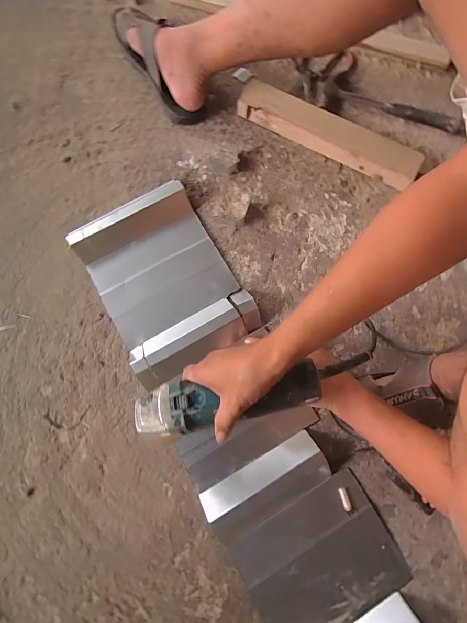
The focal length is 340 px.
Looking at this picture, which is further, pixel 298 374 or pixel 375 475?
pixel 375 475

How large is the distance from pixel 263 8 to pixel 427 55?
0.45m

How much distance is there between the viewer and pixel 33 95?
0.68m

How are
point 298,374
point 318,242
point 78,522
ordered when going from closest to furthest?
1. point 298,374
2. point 78,522
3. point 318,242

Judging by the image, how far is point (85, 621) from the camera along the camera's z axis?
481 millimetres

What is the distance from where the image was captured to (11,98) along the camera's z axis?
26.85 inches

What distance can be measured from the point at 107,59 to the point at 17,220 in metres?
0.40

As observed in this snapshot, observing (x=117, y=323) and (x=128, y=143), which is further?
(x=128, y=143)

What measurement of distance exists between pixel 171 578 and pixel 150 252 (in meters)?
0.51

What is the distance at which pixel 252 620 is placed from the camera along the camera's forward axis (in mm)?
487

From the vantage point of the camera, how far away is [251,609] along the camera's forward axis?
48.7 centimetres

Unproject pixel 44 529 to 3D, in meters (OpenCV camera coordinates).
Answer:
(-0.286, 0.329, 0.510)

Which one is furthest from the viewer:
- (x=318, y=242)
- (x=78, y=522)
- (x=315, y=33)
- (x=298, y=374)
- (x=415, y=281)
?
(x=318, y=242)

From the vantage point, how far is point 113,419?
54.1 centimetres

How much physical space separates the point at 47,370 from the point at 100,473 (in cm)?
18.6

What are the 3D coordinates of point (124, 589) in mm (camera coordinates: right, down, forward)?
(-158, 402, 489)

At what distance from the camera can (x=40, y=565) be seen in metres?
0.49

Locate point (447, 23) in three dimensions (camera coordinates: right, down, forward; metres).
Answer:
(0.216, -0.291, 0.342)

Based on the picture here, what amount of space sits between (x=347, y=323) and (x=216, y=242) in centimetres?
33.7

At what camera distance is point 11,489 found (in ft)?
1.70

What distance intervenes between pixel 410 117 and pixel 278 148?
26.8cm

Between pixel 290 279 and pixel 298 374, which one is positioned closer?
pixel 298 374

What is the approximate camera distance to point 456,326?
58.1cm
